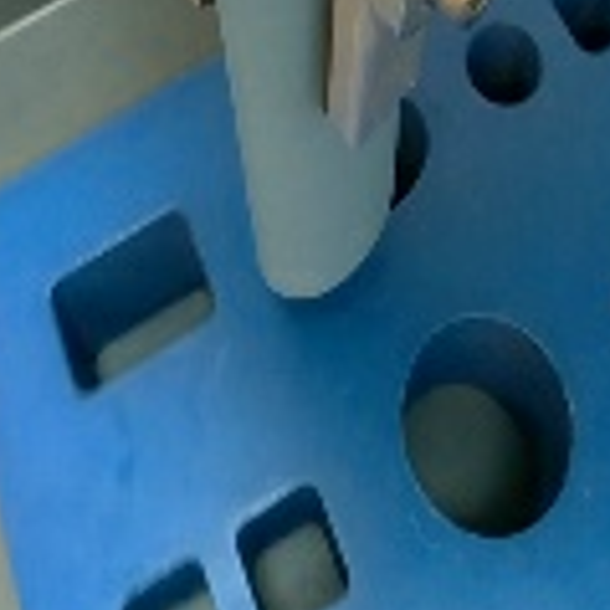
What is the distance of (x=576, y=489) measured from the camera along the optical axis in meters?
0.208

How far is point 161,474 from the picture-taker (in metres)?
0.212

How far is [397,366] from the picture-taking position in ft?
0.713

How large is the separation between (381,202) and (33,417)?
4.12 inches

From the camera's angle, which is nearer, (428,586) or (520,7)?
(428,586)

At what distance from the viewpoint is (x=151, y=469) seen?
8.35 inches

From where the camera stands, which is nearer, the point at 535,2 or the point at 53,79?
the point at 535,2

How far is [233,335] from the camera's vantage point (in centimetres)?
22.1

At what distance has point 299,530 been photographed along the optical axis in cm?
25.5

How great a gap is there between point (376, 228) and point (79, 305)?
99 millimetres

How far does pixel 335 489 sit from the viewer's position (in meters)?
0.210

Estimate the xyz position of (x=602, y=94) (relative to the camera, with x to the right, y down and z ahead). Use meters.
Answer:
(0.087, -0.047, 0.237)

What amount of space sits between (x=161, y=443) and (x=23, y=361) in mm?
44

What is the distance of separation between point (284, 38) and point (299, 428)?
0.342 ft

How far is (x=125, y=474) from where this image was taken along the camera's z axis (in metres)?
0.212

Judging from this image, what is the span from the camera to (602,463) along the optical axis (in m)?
0.209

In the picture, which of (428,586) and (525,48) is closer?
(428,586)

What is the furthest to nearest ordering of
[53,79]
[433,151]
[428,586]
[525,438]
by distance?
1. [53,79]
2. [525,438]
3. [433,151]
4. [428,586]

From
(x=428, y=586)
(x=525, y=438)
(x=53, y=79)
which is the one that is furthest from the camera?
(x=53, y=79)

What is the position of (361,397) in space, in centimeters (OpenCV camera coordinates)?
(1.5, 1.8, 21.6)

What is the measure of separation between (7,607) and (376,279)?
13.9 centimetres

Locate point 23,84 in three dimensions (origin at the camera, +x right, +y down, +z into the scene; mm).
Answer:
(-111, -65, 303)

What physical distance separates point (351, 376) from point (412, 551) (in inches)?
1.43
